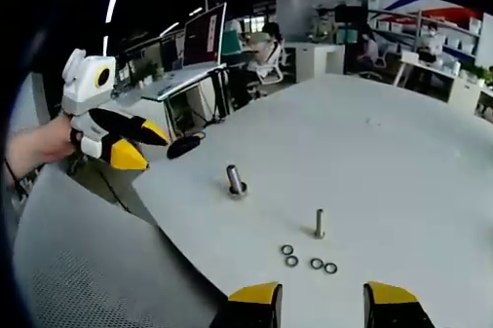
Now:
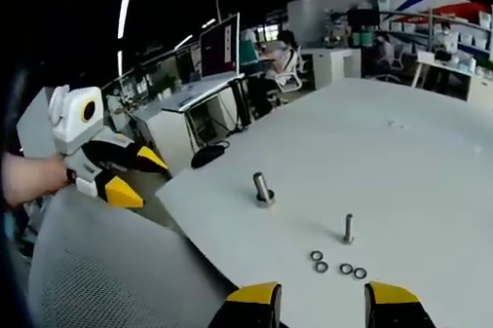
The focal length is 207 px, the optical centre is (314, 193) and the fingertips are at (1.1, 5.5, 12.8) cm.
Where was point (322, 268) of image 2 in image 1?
[292, 262]
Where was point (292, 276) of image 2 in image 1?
[264, 271]
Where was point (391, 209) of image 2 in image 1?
[364, 206]
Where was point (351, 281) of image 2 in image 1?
[321, 276]
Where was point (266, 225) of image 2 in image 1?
[237, 218]
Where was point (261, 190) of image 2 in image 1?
[234, 182]
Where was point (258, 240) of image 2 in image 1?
[230, 233]
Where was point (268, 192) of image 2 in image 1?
[241, 184]
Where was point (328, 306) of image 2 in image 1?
[299, 300]
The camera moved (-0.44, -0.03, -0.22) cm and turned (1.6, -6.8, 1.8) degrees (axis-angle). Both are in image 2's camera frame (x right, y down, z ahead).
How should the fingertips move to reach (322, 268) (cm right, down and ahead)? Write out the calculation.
Match in image 1: (292, 262)
Lens distortion: small
With the camera's turn undone = (292, 262) rotated by (-1.6, 6.8, -1.8) degrees = (319, 268)
Shift in x = 319 - 322 = -3 px, too small to triangulate
Depth by eye ~ 27.5 cm
Right of the camera ~ 1.1 cm
Down from the camera ~ 10.4 cm
Offset = (right, down, depth) - fingertips = (1.1, 10.4, 27.5) - (1.1, 5.5, 12.8) = (0.0, 4.9, 14.7) cm
Between the fingers? no
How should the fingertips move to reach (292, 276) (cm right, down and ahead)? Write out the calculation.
Match in image 1: (264, 271)
Lens distortion: small
With the camera's turn undone = (264, 271) rotated by (-1.6, 6.8, -1.8) degrees = (292, 277)
Shift in y = 277 - 276 = 1 px, too small to triangulate
Depth by eye ~ 27.0 cm
Right of the camera ~ -3.1 cm
Down from the camera ~ 11.5 cm
Offset = (right, down, depth) - fingertips = (-3.1, 11.5, 27.0) - (1.1, 5.5, 12.8) = (-4.2, 6.0, 14.2) cm
Between the fingers? no
